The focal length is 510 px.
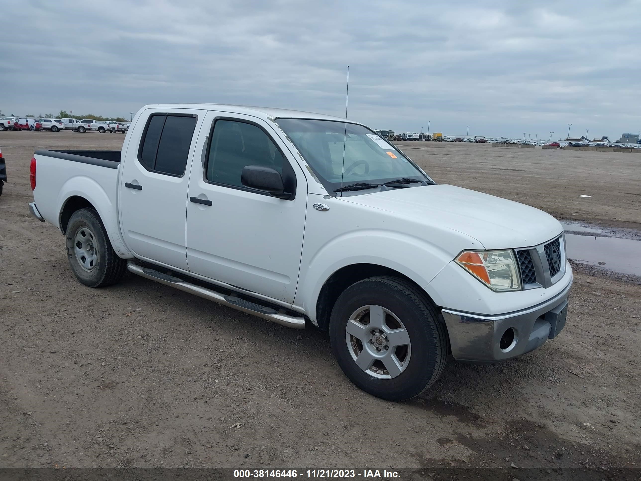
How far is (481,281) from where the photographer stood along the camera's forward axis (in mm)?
3053

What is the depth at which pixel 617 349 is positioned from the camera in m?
4.45

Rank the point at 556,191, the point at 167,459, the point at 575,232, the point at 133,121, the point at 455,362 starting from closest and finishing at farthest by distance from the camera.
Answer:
the point at 167,459
the point at 455,362
the point at 133,121
the point at 575,232
the point at 556,191

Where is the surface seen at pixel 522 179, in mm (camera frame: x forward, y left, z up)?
(19578, -7752, 2326)

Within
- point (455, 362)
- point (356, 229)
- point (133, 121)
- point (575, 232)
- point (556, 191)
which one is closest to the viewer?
point (356, 229)

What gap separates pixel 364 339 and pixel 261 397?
2.67ft

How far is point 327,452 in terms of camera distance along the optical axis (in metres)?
2.96

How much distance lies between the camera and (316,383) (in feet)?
12.3

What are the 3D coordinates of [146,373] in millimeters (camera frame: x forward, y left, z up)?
(3805, 1295, -990)

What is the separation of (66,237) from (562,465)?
5.17m

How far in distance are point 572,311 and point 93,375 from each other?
4.58 m

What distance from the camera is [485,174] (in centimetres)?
2131

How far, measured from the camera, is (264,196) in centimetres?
391

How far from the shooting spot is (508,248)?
3.17 m

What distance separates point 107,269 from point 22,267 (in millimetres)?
1752

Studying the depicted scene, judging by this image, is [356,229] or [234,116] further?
[234,116]

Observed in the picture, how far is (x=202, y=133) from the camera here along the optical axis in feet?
14.5

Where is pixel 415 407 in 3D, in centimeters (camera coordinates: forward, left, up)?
(349, -65, -114)

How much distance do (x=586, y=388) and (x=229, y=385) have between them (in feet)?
8.69

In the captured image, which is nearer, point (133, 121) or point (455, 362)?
point (455, 362)

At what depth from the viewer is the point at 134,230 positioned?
492 centimetres

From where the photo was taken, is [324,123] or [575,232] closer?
[324,123]

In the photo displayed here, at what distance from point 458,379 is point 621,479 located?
128 centimetres
